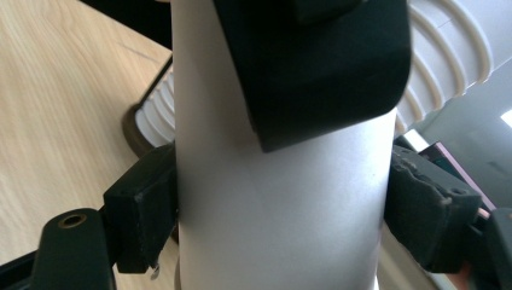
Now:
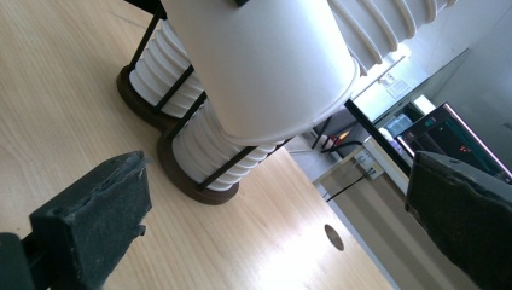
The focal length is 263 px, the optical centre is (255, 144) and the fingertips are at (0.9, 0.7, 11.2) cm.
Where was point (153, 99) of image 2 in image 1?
[160, 144]
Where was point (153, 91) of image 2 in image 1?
[161, 136]
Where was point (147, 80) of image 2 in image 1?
[155, 123]
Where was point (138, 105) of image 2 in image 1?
[143, 151]
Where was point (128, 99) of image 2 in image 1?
[133, 143]
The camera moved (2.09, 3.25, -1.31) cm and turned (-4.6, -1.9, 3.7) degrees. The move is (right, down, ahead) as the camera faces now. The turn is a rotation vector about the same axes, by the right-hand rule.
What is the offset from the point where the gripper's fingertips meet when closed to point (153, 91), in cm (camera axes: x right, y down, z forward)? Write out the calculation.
In image 1: (161, 136)
Lens distortion: small
Corrected for the turn = (161, 136) rotated by (4.6, 1.9, -3.7) degrees = (169, 121)
Shift in y = 121 - 91 = 30 px
Pixels from centre = 121 - 144 = -23 px
Depth = (focal length × move down - pixels from centre × move ahead) / shift = (263 × 3.25 - (-23) × (-1.31)) / 30 = (854.75 - 30.13) / 30 = 824.62 / 30 = 27.5 cm
Right of the camera = (x - centre x) × depth / focal length = (153 - 255) × 27.5 / 263 = -10.7 cm
Down from the camera = (y - centre y) × depth / focal length = (91 - 144) × 27.5 / 263 = -5.5 cm
Offset = (right, down, depth) - fingertips = (-10.7, -5.5, 27.5) - (0.9, 0.7, 11.2) = (-11.6, -6.2, 16.3) cm
Between the fingers? no
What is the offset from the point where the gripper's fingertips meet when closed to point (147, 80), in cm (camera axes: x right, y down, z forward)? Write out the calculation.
In image 1: (155, 123)
Lens distortion: small
Corrected for the turn = (155, 123) rotated by (4.6, 1.9, -3.7) degrees = (162, 108)
Shift in y = 108 - 80 = 28 px
Pixels from centre = 108 - 144 = -36 px
Depth = (focal length × move down - pixels from centre × move ahead) / shift = (263 × 3.25 - (-36) × (-1.31)) / 28 = (854.75 - 47.16) / 28 = 807.59 / 28 = 28.8 cm
Right of the camera = (x - centre x) × depth / focal length = (147 - 255) × 28.8 / 263 = -11.8 cm
Down from the camera = (y - centre y) × depth / focal length = (80 - 144) × 28.8 / 263 = -7.0 cm
Offset = (right, down, depth) - fingertips = (-11.8, -7.0, 28.8) - (0.9, 0.7, 11.2) = (-12.7, -7.7, 17.6) cm
Between the fingers? no
